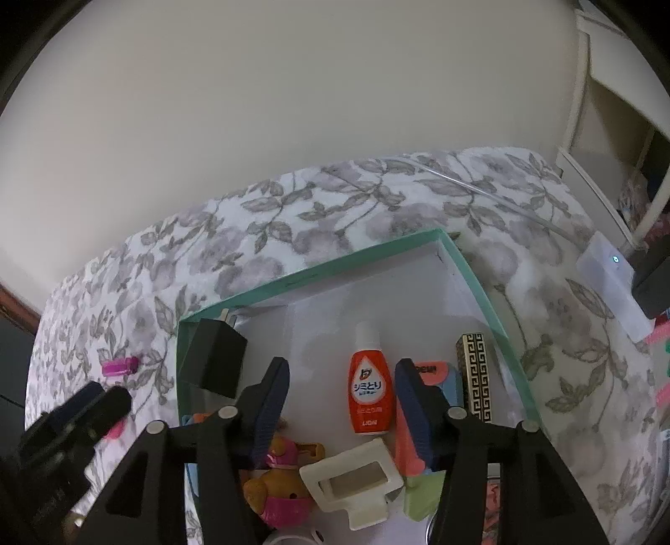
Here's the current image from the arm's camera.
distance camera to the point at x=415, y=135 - 279 millimetres.
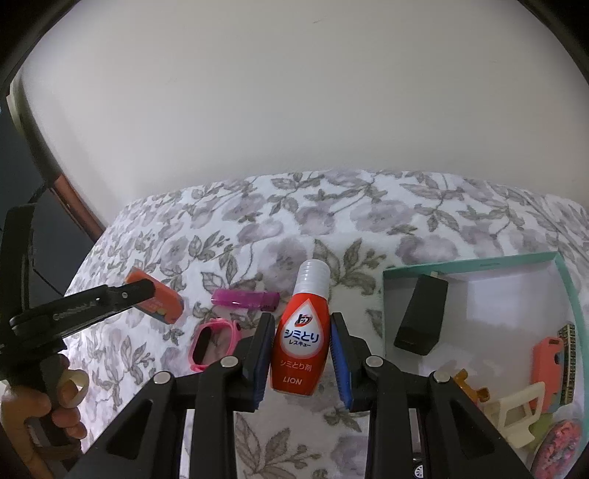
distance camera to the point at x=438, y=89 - 201 millimetres.
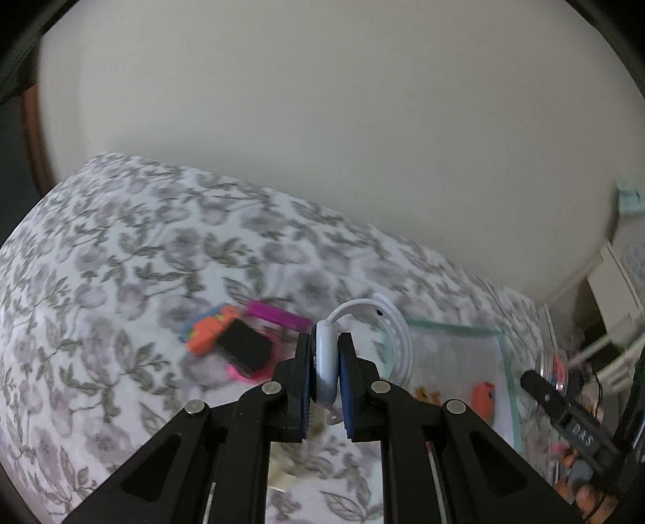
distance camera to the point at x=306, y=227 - 403 millimetres.
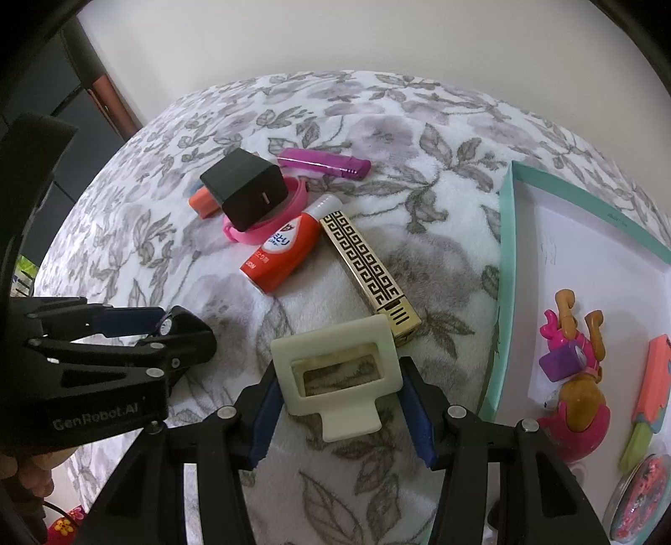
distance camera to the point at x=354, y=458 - 107 millimetres.
